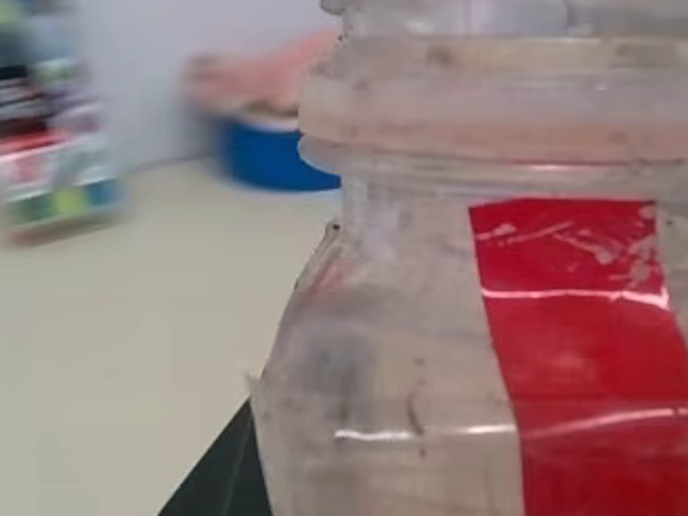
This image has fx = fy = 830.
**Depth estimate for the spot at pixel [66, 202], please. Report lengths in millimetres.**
Depth: 507 millimetres.

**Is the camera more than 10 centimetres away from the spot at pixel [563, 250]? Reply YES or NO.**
NO.

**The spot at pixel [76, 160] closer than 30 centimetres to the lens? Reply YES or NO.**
NO.

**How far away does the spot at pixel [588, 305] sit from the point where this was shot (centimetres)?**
Approximately 6.3 centimetres.

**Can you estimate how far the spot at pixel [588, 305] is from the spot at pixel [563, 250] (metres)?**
Close to 0.005 metres.

